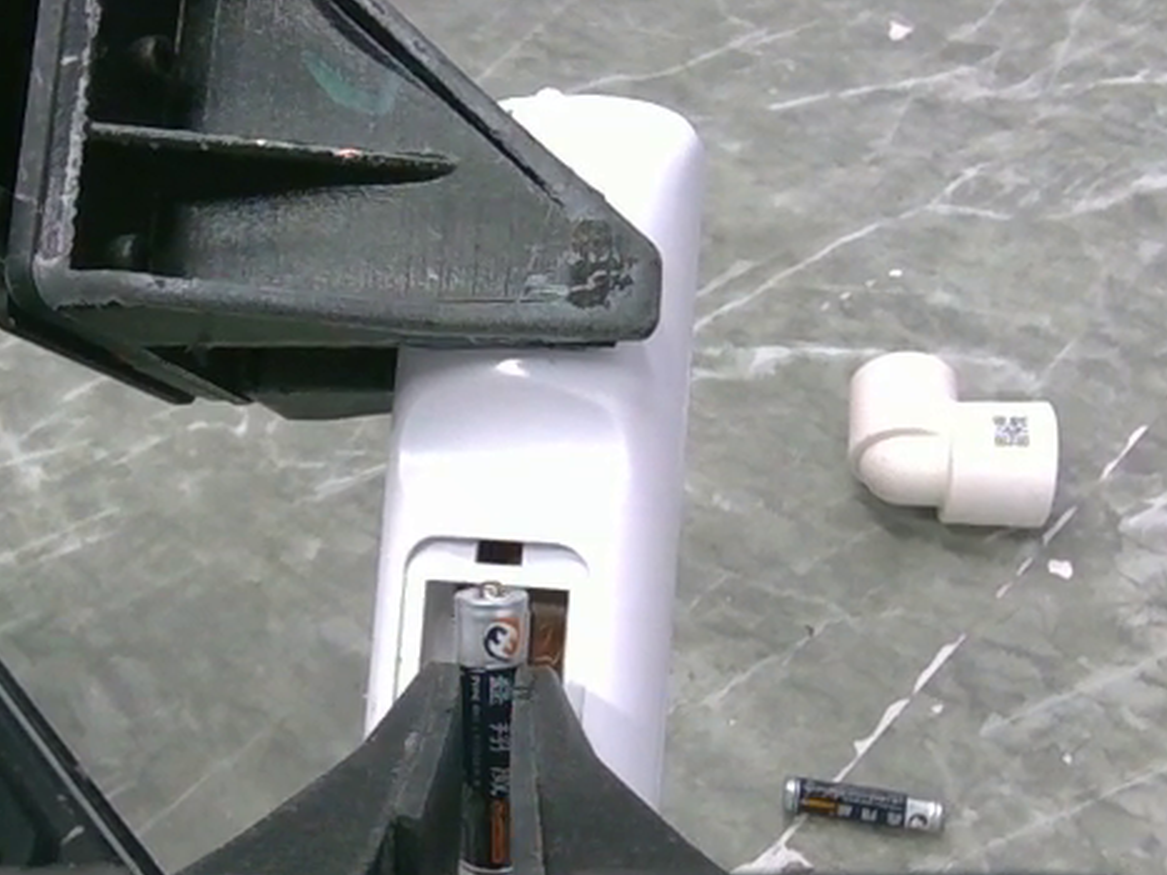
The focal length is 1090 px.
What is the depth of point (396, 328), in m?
0.15
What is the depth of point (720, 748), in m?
0.32
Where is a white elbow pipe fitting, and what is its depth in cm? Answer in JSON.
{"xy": [948, 456], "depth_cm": 31.8}
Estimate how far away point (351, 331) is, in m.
0.15
